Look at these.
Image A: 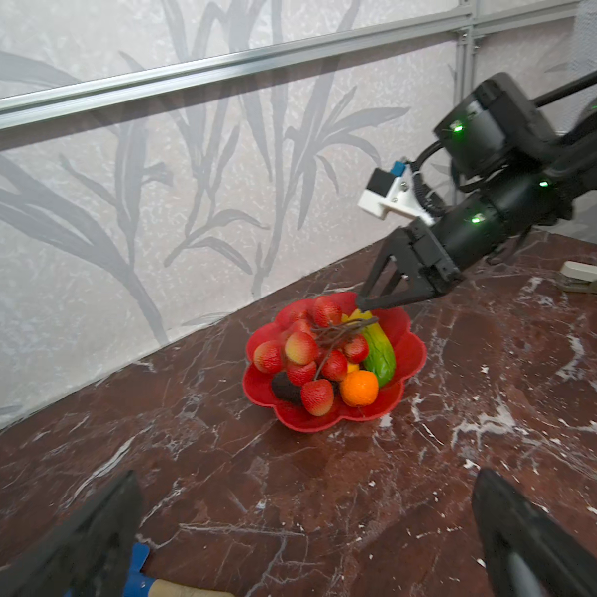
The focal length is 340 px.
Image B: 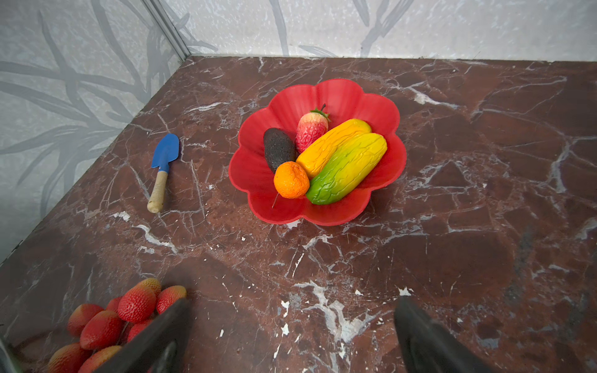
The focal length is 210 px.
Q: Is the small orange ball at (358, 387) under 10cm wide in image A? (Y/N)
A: Y
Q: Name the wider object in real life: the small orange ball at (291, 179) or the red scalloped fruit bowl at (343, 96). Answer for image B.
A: The red scalloped fruit bowl
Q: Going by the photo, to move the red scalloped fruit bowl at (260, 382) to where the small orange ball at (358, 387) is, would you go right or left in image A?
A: Right
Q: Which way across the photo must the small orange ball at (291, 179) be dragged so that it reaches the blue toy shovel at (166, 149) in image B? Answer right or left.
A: Left
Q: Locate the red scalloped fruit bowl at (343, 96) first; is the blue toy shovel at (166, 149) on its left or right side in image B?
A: Left
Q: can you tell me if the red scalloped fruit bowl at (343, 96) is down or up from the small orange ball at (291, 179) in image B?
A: Up
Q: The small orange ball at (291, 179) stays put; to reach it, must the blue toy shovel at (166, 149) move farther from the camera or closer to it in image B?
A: Closer
